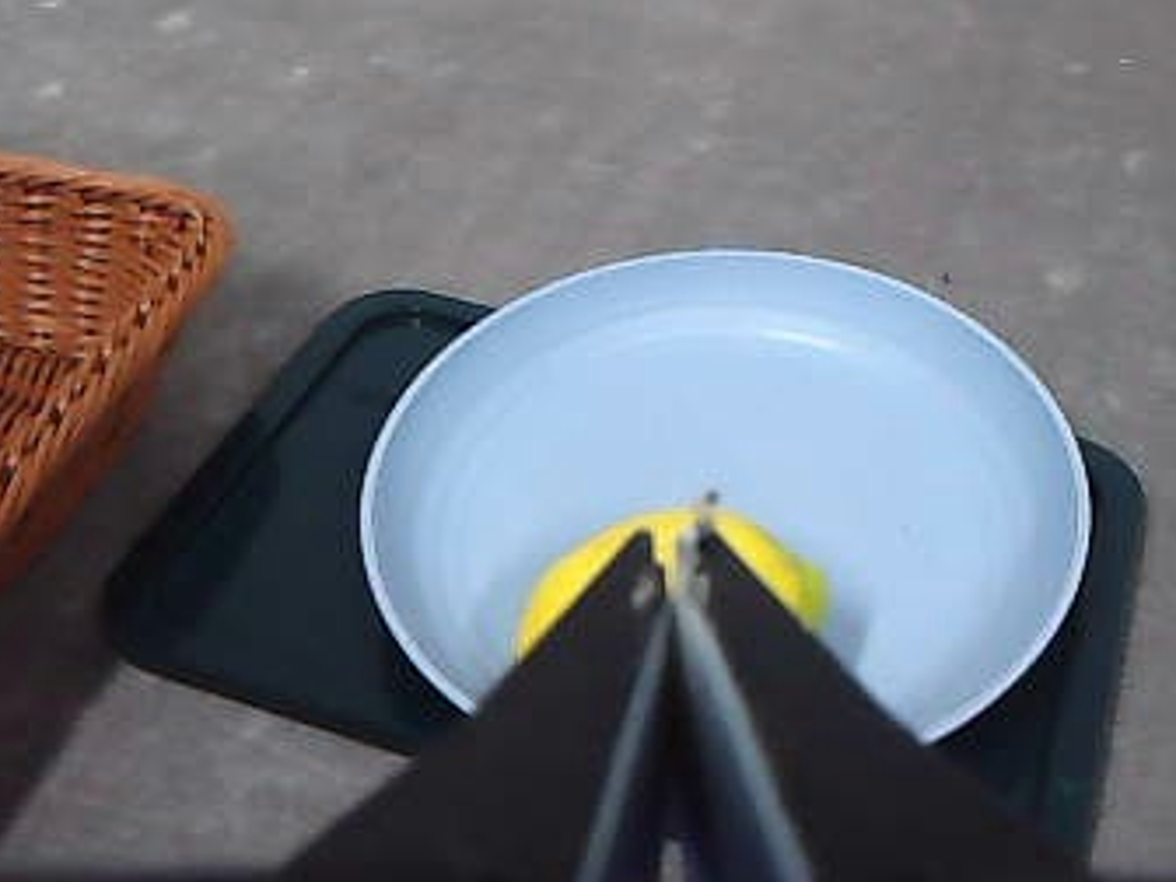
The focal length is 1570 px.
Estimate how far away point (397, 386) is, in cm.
50.5
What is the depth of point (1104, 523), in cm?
45.1
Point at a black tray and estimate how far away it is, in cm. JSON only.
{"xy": [243, 603], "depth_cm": 43.5}
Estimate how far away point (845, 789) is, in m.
0.088
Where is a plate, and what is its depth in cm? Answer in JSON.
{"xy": [820, 393], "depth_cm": 48.4}
